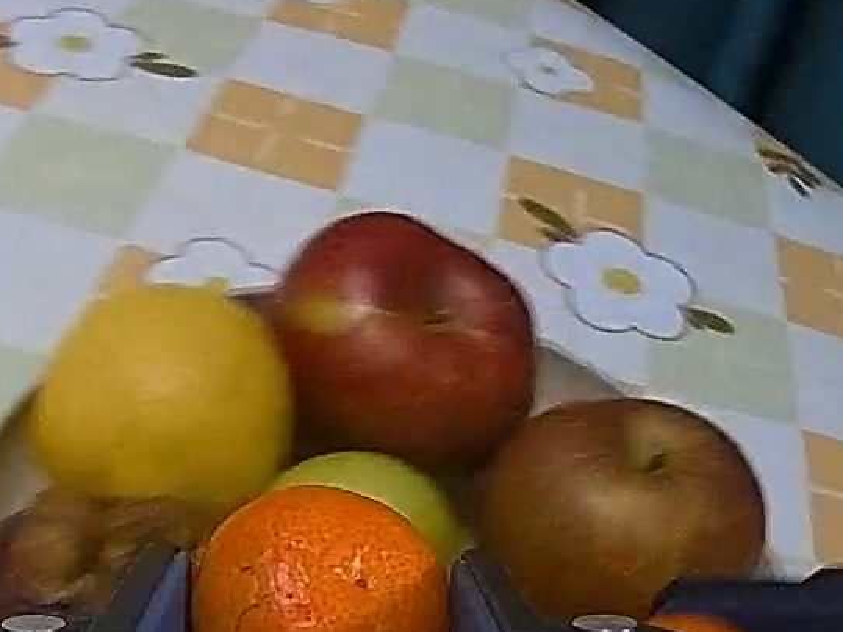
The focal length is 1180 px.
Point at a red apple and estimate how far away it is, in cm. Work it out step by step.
Location: (410, 343)
Endpoints: (265, 311), (533, 367)
Size in pixels = sqrt((533 - 265)**2 + (367 - 311)**2) = 274 px
True size ~ 6.1 cm
Distance = focal length * true size / size in pixels = 1180 * 6.1 / 274 = 26.3 cm
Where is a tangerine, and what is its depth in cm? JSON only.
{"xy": [315, 604], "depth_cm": 14.2}
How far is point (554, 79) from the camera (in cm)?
48.2
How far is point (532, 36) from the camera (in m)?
0.510
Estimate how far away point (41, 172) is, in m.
0.362
